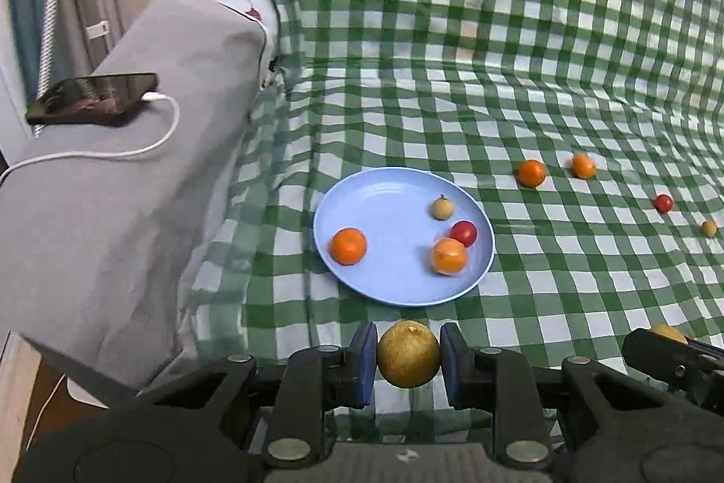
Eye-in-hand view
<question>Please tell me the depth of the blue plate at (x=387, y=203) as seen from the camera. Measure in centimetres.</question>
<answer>47.6</answer>
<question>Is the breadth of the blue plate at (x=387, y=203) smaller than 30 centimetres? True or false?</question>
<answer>True.</answer>
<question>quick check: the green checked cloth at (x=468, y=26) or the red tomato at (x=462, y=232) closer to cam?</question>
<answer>red tomato</answer>
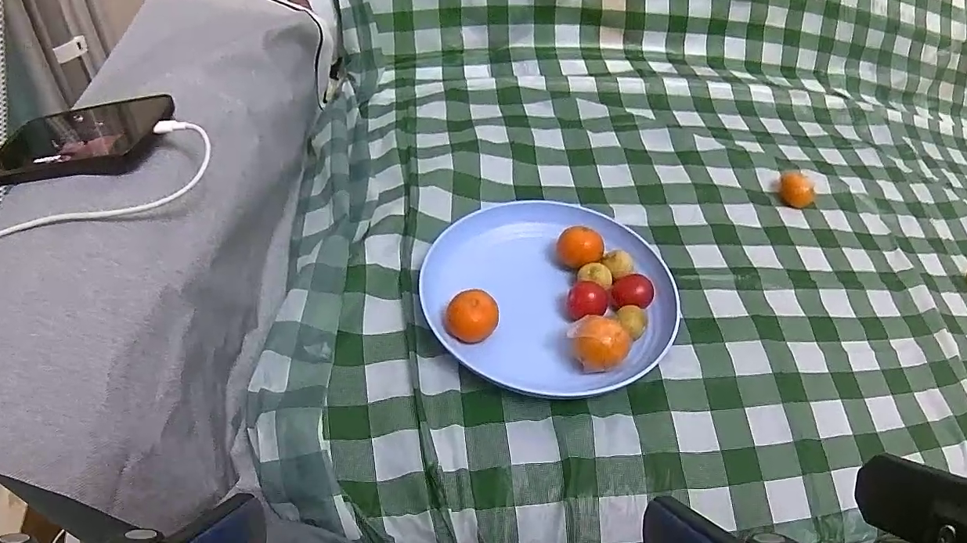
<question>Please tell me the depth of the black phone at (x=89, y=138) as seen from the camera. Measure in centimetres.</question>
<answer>31.5</answer>
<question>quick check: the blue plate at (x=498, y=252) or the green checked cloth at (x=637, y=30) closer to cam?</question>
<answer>blue plate</answer>
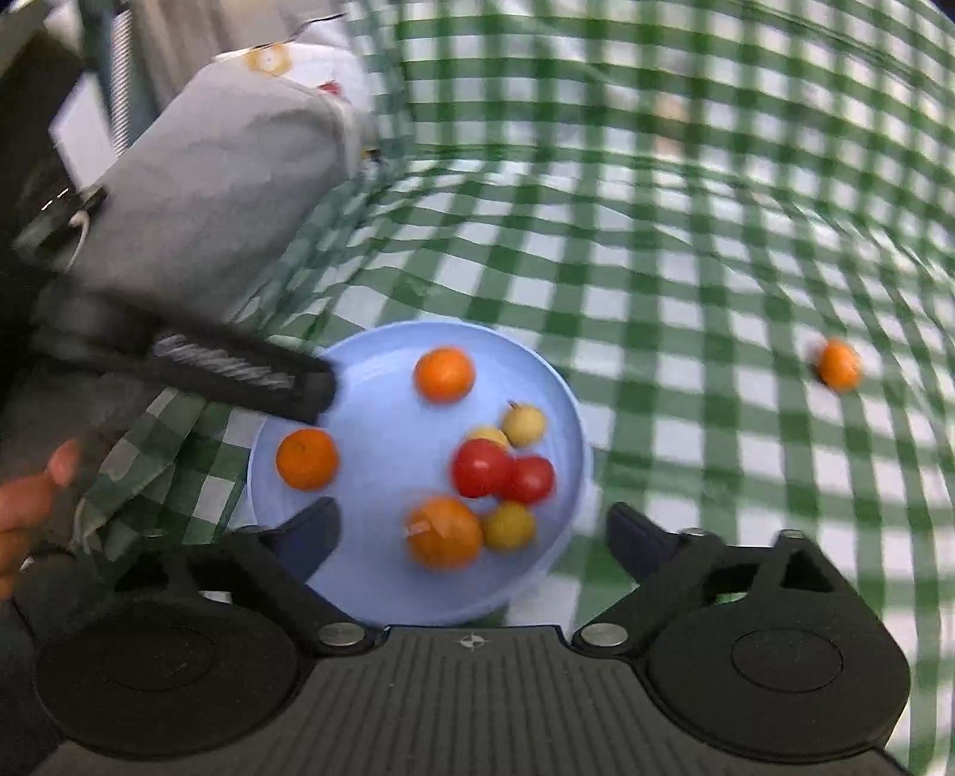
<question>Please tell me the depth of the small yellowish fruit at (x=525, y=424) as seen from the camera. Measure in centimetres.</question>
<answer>24.9</answer>
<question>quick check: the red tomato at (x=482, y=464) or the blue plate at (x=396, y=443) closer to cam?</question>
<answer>red tomato</answer>
